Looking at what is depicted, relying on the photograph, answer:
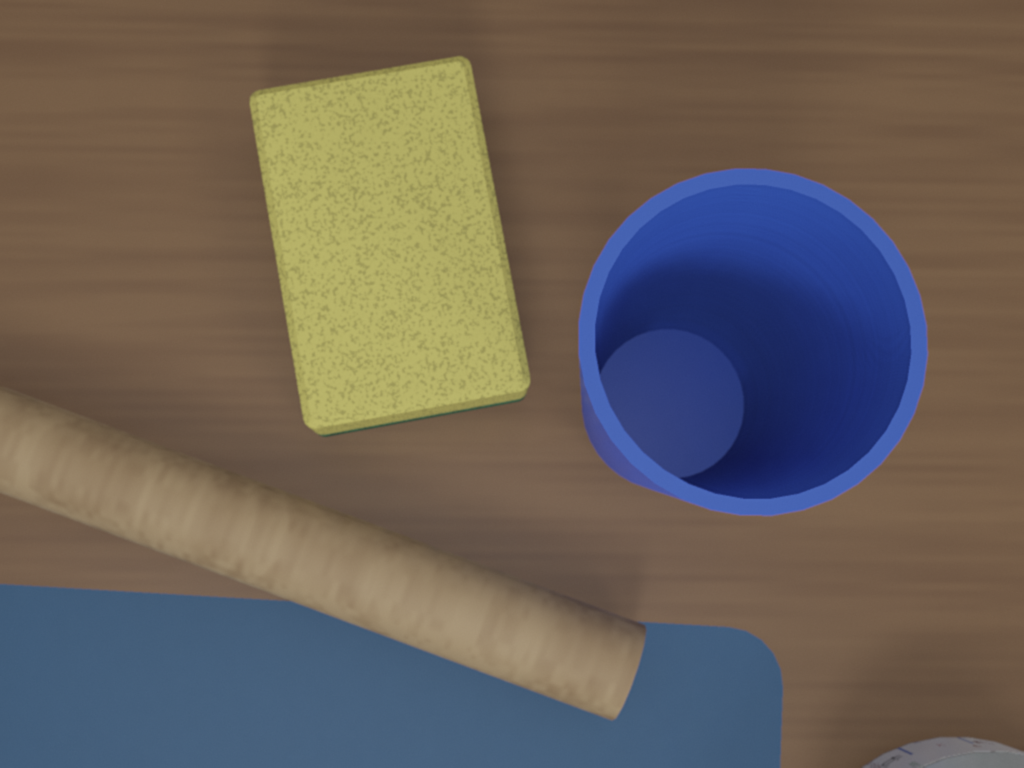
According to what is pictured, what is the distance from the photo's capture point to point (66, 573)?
0.36 m

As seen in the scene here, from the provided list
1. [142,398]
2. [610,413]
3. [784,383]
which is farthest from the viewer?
[142,398]

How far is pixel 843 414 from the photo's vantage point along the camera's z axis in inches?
11.19

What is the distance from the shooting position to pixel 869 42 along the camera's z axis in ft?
1.25

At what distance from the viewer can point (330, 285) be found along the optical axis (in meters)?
0.34

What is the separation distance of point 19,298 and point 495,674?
0.16m

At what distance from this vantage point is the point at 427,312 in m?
0.34

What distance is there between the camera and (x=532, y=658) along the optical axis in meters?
0.33

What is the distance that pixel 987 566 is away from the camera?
365 mm

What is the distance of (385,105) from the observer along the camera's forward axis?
34.6 centimetres

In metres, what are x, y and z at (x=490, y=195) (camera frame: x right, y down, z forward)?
(-0.005, -0.047, 0.345)

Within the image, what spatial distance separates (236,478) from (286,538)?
0.02 meters

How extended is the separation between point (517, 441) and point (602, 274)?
0.12 m

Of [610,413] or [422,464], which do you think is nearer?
[610,413]

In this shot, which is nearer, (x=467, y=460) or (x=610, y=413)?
(x=610, y=413)

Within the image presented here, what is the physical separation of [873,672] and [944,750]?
3.0 centimetres

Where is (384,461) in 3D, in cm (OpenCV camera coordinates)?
(-3.4, 2.0, 36.3)
